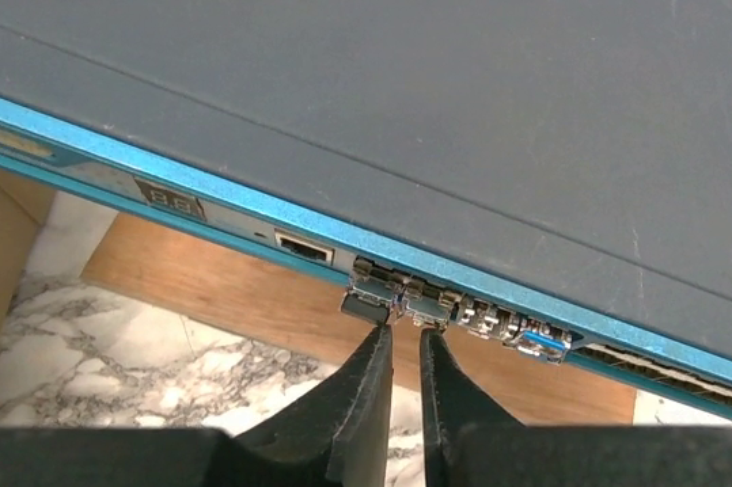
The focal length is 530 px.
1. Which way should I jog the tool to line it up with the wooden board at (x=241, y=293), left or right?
Left!
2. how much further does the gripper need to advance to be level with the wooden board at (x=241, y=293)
About 167 millimetres along the axis.
